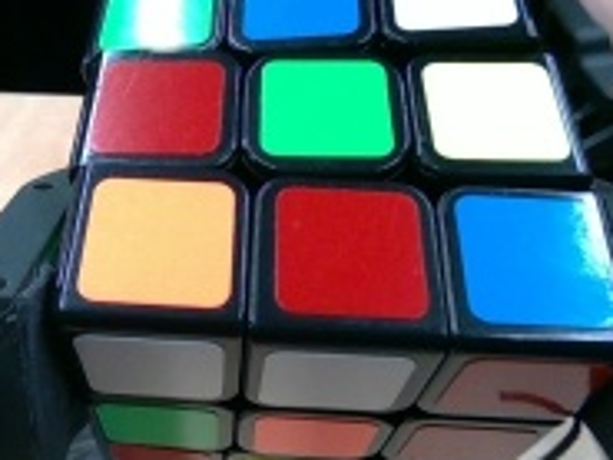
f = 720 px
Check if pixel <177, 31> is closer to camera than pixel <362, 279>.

nope

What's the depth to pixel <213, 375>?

~8 centimetres

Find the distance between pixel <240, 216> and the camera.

~8 centimetres

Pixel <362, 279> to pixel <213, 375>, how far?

~2 centimetres

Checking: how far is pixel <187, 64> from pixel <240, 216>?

~3 centimetres

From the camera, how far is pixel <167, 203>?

~8 centimetres

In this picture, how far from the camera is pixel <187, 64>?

~9 centimetres

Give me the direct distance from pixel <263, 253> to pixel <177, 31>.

~4 centimetres

